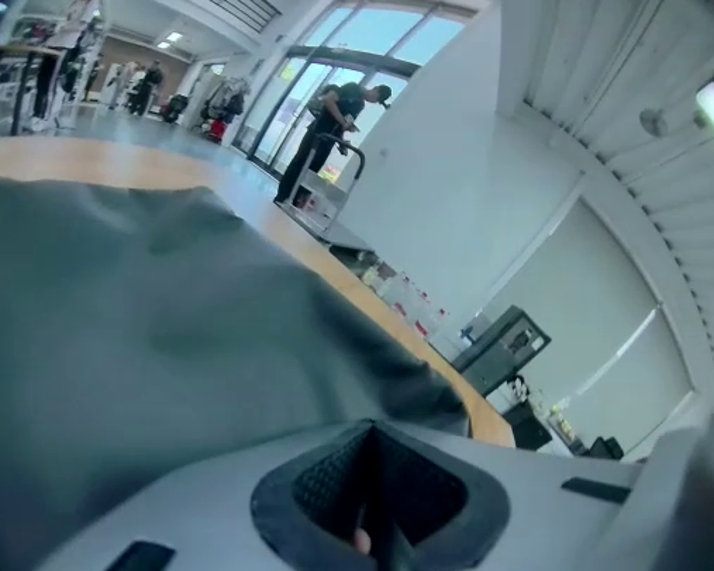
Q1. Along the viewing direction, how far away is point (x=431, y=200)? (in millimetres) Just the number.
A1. 2284

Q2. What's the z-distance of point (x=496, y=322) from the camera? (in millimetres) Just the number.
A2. 1844

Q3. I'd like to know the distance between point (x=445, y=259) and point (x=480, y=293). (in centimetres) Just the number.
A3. 54.1

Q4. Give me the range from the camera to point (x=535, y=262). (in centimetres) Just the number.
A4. 190.9

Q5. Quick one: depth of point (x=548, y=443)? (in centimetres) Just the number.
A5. 143.6

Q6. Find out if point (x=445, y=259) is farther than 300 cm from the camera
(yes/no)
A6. no

